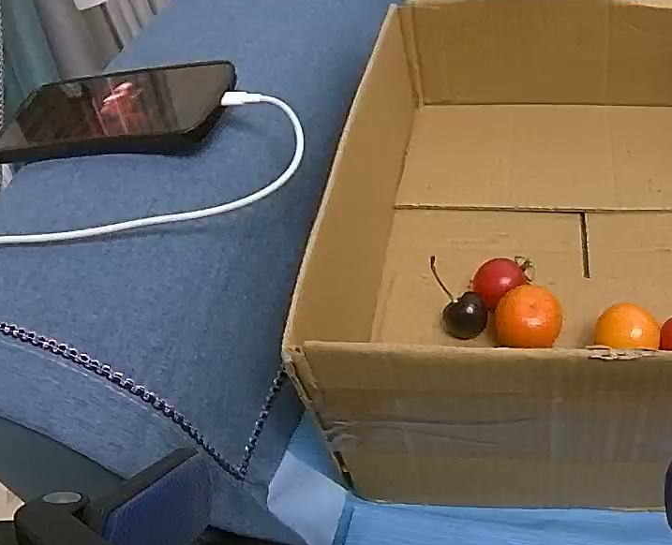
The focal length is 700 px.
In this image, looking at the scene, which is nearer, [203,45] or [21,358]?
[21,358]

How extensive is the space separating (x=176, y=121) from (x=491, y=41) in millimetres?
272

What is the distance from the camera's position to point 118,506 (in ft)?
0.342

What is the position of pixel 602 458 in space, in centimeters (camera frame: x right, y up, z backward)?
(12.6, -9.0, -30.8)

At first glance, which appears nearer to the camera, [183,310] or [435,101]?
[183,310]

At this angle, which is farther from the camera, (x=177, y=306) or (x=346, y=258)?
(x=346, y=258)

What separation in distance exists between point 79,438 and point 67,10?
0.716m

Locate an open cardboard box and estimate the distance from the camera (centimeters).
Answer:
[585, 413], 28.7 centimeters

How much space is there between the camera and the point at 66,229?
352mm

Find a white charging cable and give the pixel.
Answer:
(238, 204)

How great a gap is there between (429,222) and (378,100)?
0.092 metres

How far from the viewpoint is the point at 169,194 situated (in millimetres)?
370

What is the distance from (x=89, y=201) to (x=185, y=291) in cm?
8.0

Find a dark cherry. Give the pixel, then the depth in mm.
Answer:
(465,316), 398 mm

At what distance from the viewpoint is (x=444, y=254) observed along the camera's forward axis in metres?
0.462

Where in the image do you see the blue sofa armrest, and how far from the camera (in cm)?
(163, 263), 34.6 cm

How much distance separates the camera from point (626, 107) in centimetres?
52.7

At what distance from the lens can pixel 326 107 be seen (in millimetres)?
478

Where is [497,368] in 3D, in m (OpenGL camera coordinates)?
(0.066, -0.039, -0.279)

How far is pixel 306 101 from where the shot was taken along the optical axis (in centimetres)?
46.5

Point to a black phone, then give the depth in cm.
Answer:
(116, 110), 40.7 cm

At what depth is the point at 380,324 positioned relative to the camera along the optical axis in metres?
0.430
